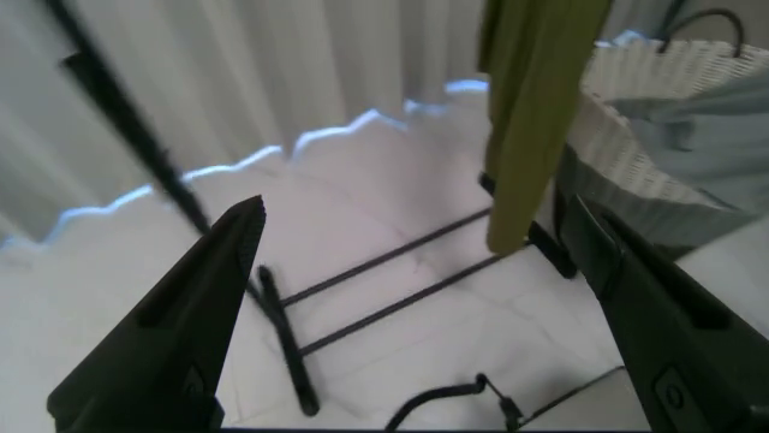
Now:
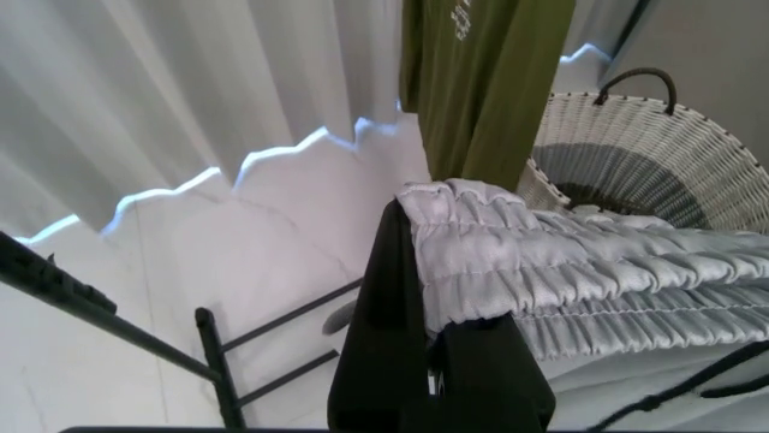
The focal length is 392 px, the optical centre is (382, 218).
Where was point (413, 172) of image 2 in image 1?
[462, 147]
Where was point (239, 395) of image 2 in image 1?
[301, 345]
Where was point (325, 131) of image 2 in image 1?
[375, 113]
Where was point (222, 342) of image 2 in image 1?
[282, 297]
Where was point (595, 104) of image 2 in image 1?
[657, 52]
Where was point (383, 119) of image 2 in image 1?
[431, 100]
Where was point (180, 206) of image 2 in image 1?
[241, 180]
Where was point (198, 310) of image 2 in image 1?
[260, 268]
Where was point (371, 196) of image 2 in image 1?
[423, 170]
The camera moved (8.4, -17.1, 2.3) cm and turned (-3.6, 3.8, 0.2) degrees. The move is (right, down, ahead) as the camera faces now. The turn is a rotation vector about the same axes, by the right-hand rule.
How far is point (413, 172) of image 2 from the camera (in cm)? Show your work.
Same point in image 1: (462, 147)
Lens distortion: small
With the camera's turn undone = (462, 147) rotated by (3.6, -3.8, -0.2) degrees = (436, 122)
Shift in y = 122 - 172 = -50 px
Pixels from centre = 122 - 218 = -96 px
Depth = (focal length * move down - pixels from centre * move ahead) / shift = (392 * (-17.1) - (-96) * 2.3) / (-50) = (-6703.2 - (-220.8)) / (-50) = -6482.4 / (-50) = 129.6 cm
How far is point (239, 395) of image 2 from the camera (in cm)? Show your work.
Same point in image 1: (301, 345)
Lens distortion: small
With the camera's turn undone = (301, 345) rotated by (3.6, -3.8, -0.2) degrees = (276, 320)
Shift in y = 320 - 395 = -75 px
Pixels from centre = 320 - 218 = 102 px
Depth = (focal length * move down - pixels from centre * move ahead) / shift = (392 * (-17.1) - 102 * 2.3) / (-75) = (-6703.2 - 234.6) / (-75) = -6937.8 / (-75) = 92.5 cm
